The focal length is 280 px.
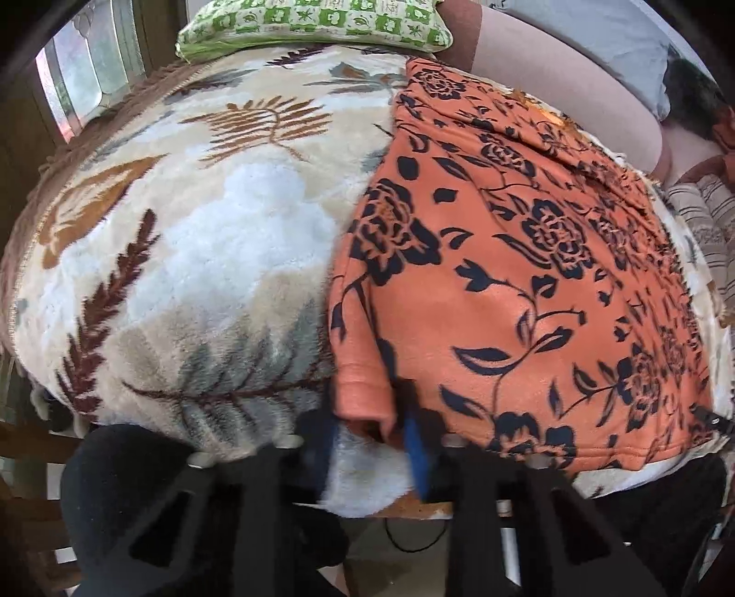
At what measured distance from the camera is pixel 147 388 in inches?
4.47

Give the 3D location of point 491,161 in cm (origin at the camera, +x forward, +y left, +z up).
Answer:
(21.1, -11.4, 14.1)

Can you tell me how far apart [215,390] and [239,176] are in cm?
12.6

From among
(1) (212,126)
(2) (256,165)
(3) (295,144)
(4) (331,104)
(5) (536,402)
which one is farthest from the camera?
(4) (331,104)

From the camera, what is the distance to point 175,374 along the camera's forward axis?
0.118 m

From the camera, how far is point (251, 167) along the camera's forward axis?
5.87 inches

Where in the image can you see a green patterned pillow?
[312, 23]

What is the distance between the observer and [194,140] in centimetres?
18.3

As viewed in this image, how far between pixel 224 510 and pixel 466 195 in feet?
0.673

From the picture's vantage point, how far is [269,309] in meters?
0.129

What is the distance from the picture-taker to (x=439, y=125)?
0.700 feet

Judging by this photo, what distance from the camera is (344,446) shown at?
0.396ft

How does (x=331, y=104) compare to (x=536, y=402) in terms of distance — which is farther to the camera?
(x=331, y=104)

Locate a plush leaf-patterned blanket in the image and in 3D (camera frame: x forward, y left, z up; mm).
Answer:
(206, 253), at (134, 87, 34)

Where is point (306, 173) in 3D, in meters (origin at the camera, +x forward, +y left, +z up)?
(0.156, 0.037, 0.087)

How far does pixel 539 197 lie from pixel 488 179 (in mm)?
49

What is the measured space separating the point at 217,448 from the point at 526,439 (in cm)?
16.0

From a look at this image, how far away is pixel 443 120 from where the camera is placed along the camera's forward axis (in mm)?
218

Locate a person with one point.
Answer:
[698,106]

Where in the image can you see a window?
[77,82]

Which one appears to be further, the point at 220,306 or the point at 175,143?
the point at 175,143
